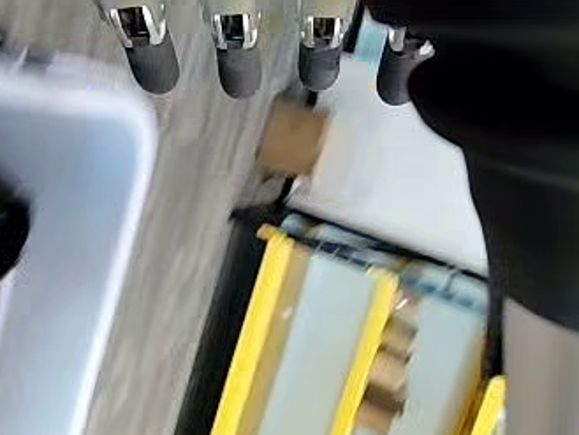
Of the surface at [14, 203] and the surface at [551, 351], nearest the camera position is the surface at [551, 351].
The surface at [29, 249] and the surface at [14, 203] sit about 3.1 cm from each other.
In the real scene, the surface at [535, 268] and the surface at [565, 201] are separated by 1.0 cm, point to point.
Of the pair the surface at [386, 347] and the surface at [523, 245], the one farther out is the surface at [386, 347].
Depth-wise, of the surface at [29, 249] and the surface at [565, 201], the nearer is the surface at [565, 201].
